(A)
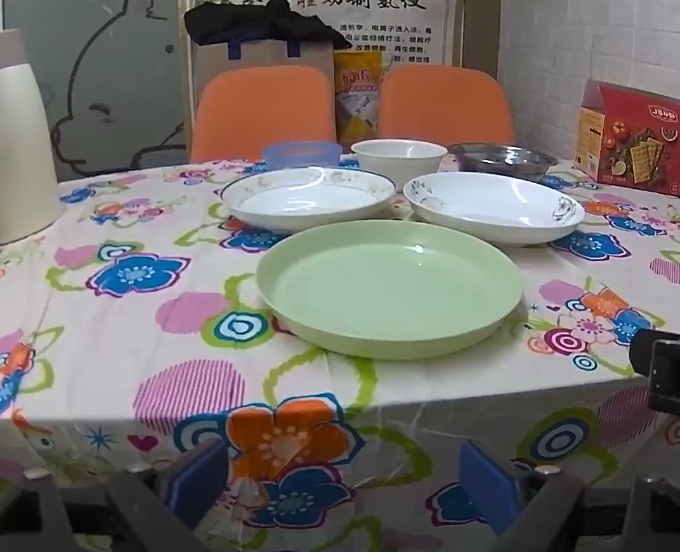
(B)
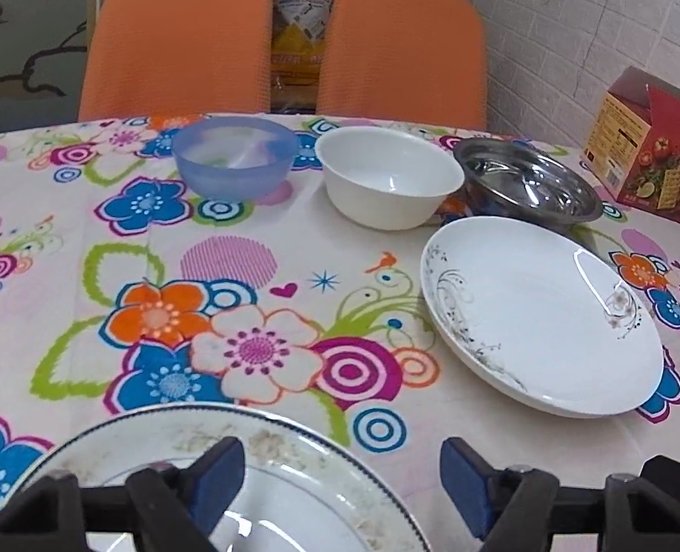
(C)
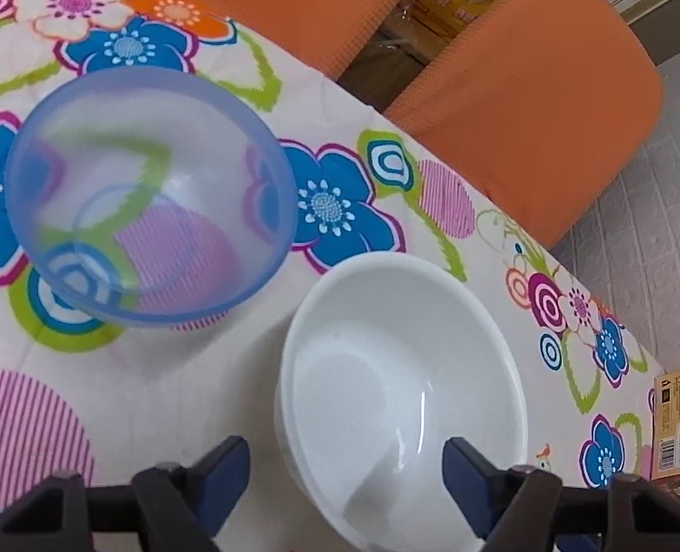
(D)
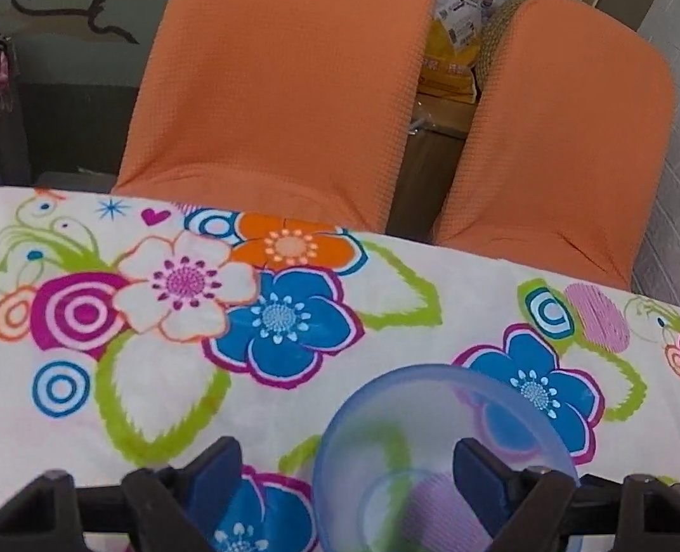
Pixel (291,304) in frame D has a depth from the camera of 23 cm.
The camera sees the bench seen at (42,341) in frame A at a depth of 28 cm.
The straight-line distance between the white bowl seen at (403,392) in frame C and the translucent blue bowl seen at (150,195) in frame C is 15 cm.
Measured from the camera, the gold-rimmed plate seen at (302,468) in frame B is 18 cm away.
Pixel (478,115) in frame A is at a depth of 117 cm.
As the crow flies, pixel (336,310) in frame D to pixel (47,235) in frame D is 17 cm.
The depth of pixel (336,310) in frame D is 24 cm.
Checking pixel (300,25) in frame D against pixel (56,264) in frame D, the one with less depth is pixel (56,264) in frame D.
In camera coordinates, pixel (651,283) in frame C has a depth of 71 cm.
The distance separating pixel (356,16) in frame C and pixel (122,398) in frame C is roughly 59 cm.
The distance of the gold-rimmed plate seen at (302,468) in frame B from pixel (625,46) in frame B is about 94 cm.
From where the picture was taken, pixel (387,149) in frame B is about 41 cm away.
